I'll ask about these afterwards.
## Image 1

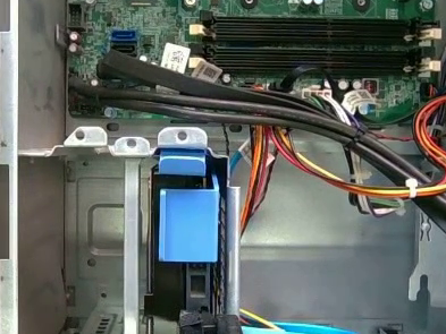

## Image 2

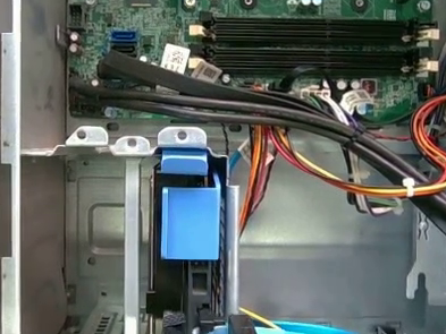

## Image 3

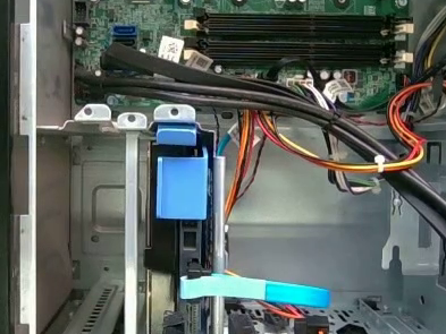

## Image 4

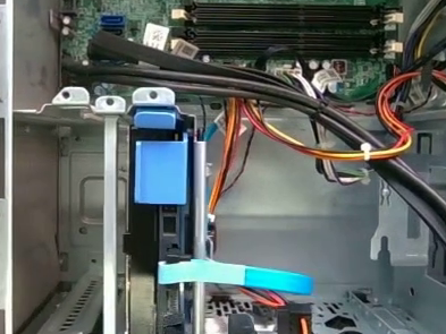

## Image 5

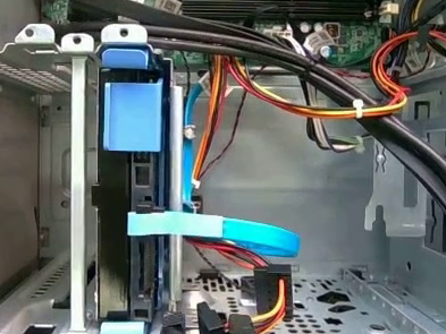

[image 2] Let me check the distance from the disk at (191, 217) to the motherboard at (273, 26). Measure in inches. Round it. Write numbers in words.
seven inches
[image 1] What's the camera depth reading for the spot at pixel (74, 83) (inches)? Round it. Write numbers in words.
eleven inches
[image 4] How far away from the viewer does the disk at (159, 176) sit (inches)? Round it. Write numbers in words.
seven inches
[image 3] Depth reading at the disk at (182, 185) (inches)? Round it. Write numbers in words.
seven inches
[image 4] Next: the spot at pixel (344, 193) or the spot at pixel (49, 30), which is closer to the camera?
the spot at pixel (49, 30)
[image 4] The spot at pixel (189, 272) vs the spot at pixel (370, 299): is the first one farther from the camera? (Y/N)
N
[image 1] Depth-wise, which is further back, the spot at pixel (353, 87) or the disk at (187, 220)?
the spot at pixel (353, 87)
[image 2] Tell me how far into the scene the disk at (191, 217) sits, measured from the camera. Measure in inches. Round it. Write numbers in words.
six inches
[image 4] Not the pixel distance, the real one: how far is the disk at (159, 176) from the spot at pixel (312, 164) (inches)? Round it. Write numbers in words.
eight inches
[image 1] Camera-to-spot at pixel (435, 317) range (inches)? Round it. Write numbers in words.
twelve inches
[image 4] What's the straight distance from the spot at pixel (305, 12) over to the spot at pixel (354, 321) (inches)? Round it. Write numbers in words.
nine inches
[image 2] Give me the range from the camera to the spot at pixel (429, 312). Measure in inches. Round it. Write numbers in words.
thirteen inches
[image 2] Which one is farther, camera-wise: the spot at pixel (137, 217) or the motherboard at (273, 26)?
the motherboard at (273, 26)
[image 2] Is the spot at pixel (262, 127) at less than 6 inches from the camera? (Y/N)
N
